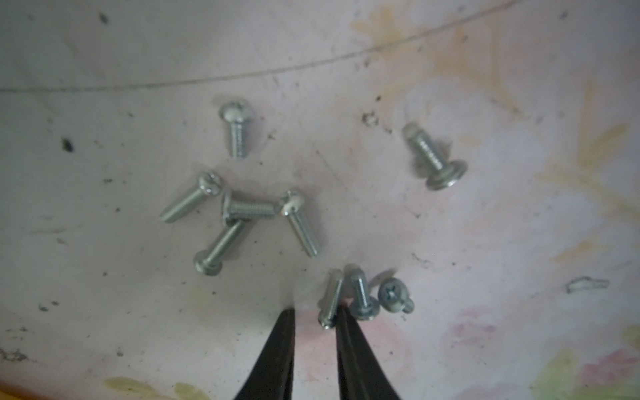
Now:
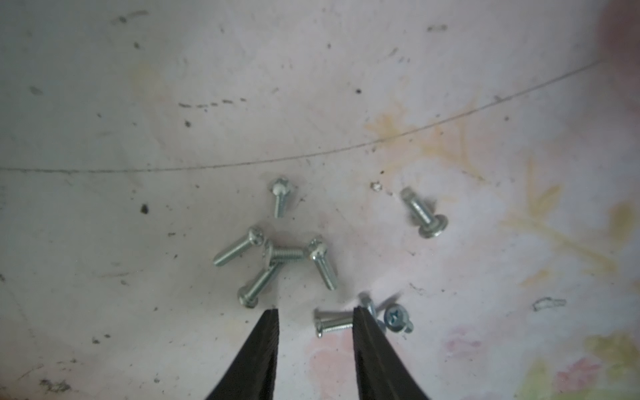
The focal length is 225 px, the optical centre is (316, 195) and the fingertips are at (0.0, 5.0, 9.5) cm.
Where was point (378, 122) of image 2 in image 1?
[373, 19]
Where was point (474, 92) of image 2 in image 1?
out of view
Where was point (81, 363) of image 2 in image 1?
[33, 332]
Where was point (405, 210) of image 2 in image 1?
[409, 155]
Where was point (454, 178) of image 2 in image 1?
[478, 110]
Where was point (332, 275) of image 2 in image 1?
[312, 239]
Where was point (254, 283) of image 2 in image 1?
[215, 246]
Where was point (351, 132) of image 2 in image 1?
[334, 35]
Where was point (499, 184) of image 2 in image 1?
[541, 119]
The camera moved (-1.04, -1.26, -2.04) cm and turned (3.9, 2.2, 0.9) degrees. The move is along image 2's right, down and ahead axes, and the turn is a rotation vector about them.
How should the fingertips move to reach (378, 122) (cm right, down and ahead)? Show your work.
In image 1: (373, 19)
Lens distortion: small
With the camera's turn undone = (373, 19) rotated by (-3.9, -2.2, -0.9) degrees = (359, 43)
Parallax in y = 43 - 122 = -79 px
Pixels from centre = 43 - 195 = -152 px
Depth = (focal length * move down - pixels from centre * move ahead) / parallax = (225 * (-1.26) - (-152) * (-2.04)) / (-79) = (-283.5 - 310.08) / (-79) = -593.58 / (-79) = 7.5 cm
Right of the camera = (x - centre x) * depth / focal length = (378 - 316) * 7.5 / 225 = 2.1 cm
Down from the camera = (y - centre y) * depth / focal length = (122 - 195) * 7.5 / 225 = -2.4 cm
Offset = (right, down, depth) - fingertips = (2.1, -2.4, 7.5) - (0.0, 5.0, 9.5) = (2.1, -7.4, -2.0) cm
Between the fingers? no
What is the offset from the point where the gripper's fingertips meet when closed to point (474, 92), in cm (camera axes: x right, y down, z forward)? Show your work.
In image 1: out of view, so can't triangulate
Depth by eye ≈ 7.6 cm
Right of the camera ≈ 5.4 cm
Down from the camera ≈ -3.3 cm
Offset = (right, down, depth) - fingertips = (5.4, -3.3, 7.6) - (0.0, 5.0, 9.5) = (5.4, -8.3, -1.9) cm
Between the fingers? no
